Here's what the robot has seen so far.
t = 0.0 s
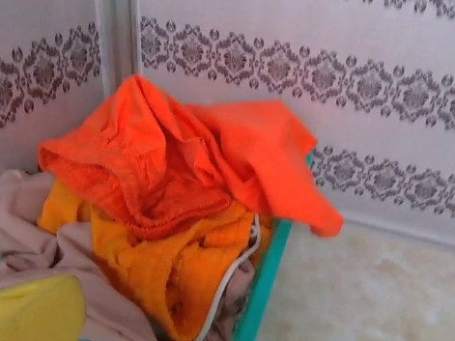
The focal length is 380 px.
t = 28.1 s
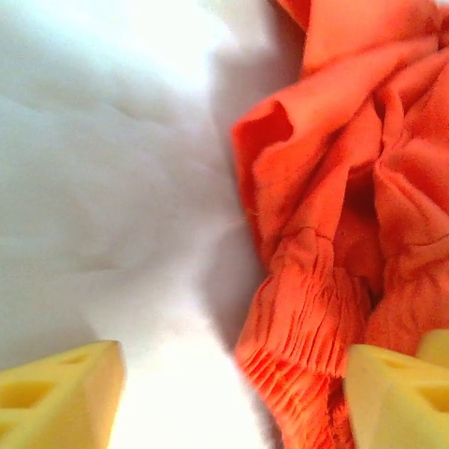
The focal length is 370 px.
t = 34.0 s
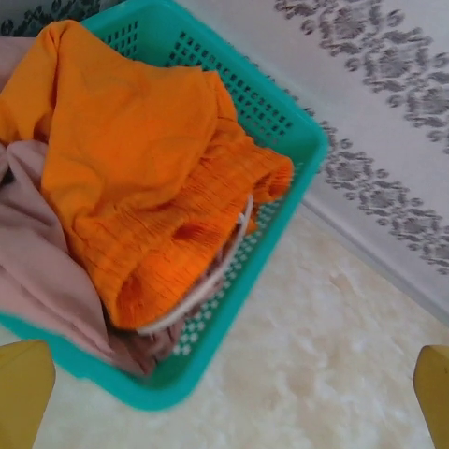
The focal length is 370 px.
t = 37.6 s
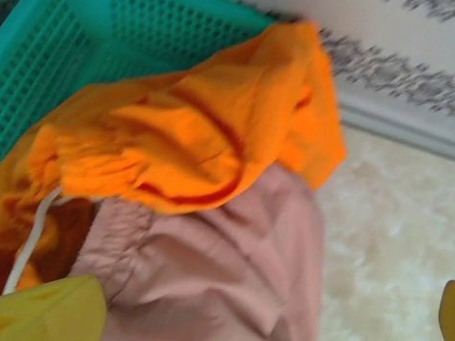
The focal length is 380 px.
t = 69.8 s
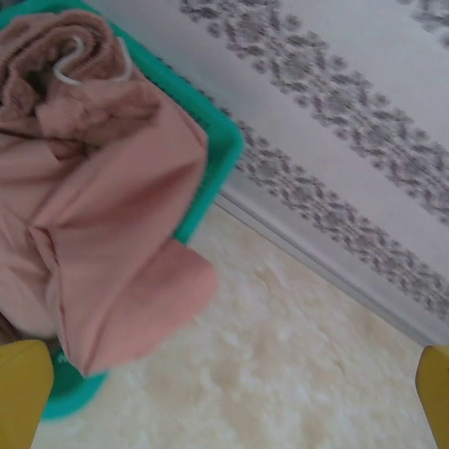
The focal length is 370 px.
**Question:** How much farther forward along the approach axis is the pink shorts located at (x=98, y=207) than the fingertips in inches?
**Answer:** 8.0 in

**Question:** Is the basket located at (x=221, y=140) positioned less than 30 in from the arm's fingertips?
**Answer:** yep

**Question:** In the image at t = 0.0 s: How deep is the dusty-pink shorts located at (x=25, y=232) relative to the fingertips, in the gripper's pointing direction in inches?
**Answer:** 8.0 in

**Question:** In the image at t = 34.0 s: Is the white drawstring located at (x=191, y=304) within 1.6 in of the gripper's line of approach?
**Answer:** nope

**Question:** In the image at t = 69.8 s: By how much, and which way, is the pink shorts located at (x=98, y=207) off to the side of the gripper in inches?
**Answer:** 4.3 in to the left

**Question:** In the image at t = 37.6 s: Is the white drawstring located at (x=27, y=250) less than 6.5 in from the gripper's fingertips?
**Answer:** nope

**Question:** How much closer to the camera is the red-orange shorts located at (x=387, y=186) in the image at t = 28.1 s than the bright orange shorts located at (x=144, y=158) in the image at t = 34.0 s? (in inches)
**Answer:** 6.6 in

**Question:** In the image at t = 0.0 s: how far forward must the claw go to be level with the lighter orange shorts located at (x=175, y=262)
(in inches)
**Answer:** 7.2 in

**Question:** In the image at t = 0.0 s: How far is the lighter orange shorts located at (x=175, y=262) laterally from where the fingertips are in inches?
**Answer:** 3.3 in to the left

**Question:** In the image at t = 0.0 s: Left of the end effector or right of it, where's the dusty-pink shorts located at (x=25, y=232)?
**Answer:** left

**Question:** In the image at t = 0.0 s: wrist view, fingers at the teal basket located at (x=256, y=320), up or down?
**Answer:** down

